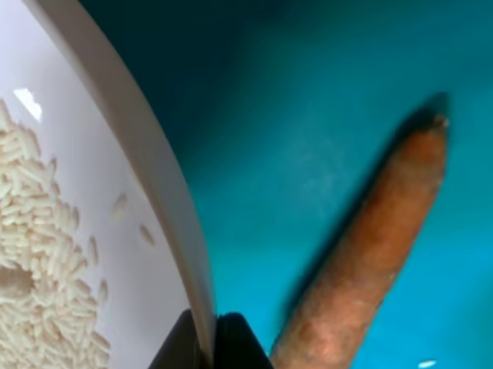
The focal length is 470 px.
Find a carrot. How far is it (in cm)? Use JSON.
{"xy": [321, 339], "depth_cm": 17.0}
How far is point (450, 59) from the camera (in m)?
0.11
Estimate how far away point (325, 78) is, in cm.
12.6
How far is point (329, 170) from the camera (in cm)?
14.3
